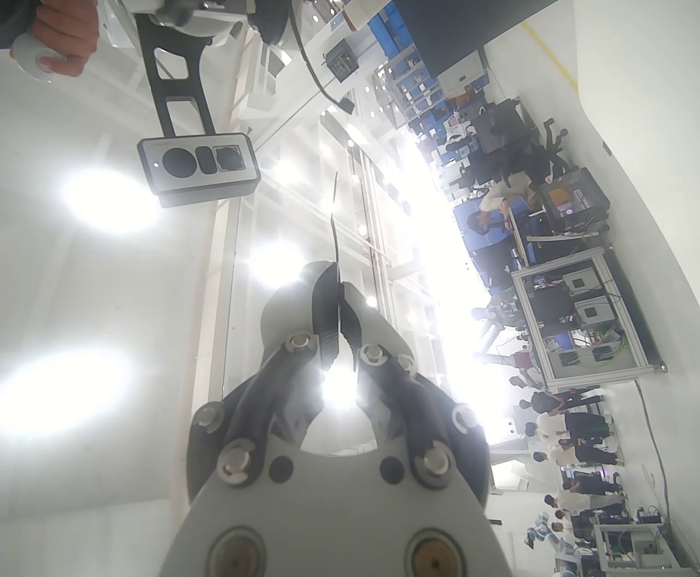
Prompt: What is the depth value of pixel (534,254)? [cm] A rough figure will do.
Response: about 277 cm

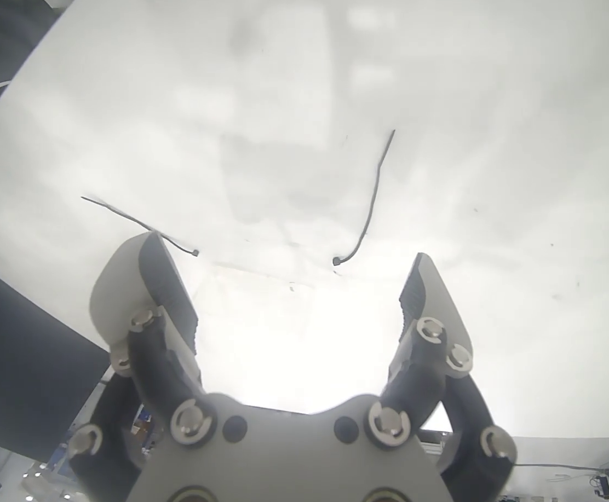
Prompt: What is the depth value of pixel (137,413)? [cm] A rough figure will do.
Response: about 7 cm

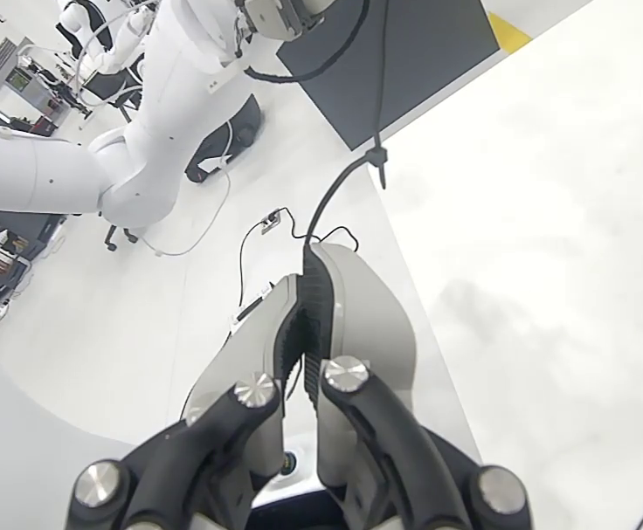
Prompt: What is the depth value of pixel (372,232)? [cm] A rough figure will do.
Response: about 162 cm

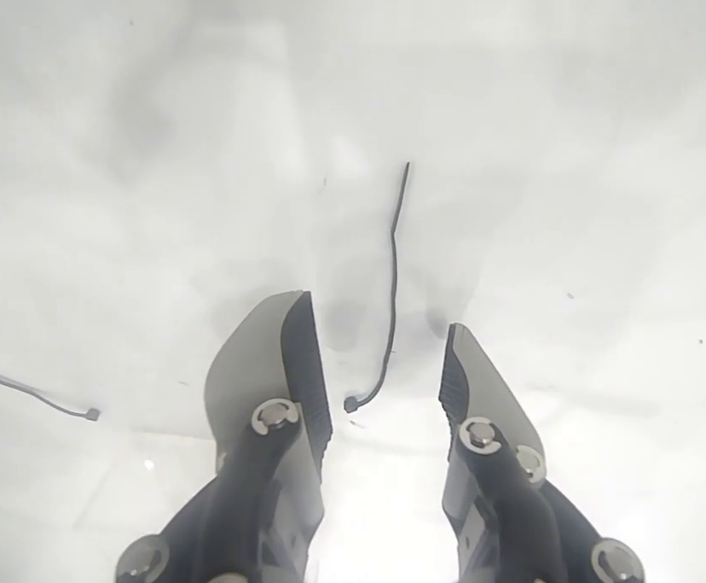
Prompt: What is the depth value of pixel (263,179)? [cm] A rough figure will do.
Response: about 11 cm

